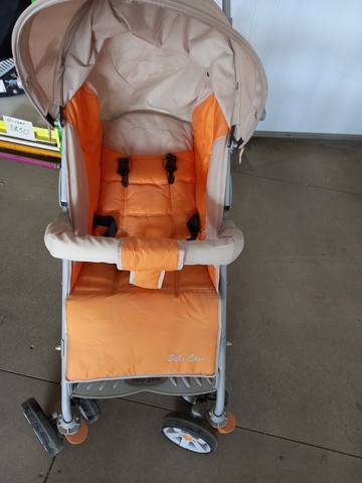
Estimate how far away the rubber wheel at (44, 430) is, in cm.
98.3
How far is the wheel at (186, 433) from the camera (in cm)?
100.0
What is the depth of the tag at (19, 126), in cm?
198.0
